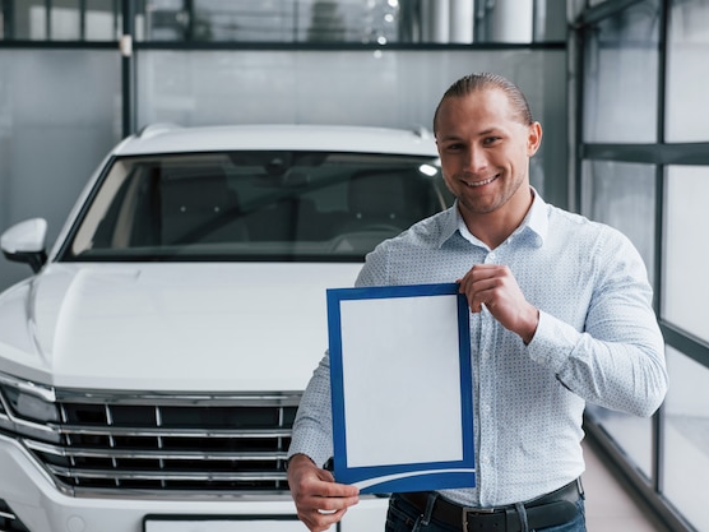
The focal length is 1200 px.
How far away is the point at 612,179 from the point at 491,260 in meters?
4.22

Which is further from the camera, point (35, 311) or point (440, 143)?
point (35, 311)

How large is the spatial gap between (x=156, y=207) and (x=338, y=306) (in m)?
2.69

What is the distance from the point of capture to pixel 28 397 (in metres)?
3.22

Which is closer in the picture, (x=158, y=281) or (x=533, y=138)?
(x=533, y=138)

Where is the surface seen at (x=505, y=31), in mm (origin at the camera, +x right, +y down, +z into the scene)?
(892, -1385, 7088)

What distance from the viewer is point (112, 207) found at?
4358 mm

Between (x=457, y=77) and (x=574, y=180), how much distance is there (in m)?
0.95

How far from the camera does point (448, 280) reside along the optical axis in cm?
188

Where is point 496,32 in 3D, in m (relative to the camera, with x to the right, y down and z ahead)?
(0.84, -1.38, 7.09)

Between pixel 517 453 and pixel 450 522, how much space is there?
15 centimetres

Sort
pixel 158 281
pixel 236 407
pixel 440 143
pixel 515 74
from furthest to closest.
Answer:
pixel 515 74 > pixel 158 281 > pixel 236 407 > pixel 440 143

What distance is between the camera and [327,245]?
4172 mm

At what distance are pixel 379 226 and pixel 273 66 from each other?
308cm

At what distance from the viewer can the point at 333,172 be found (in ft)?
14.3

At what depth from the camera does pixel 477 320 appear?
6.02 feet

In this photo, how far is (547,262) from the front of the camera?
1820mm

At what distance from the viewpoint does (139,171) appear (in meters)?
4.49

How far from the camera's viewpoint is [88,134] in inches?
280

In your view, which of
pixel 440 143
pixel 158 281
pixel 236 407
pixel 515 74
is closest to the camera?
pixel 440 143

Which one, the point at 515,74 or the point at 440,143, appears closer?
the point at 440,143

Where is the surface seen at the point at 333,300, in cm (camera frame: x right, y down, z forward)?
(-3, 5, 176)

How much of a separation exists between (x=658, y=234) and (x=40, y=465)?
8.64 feet
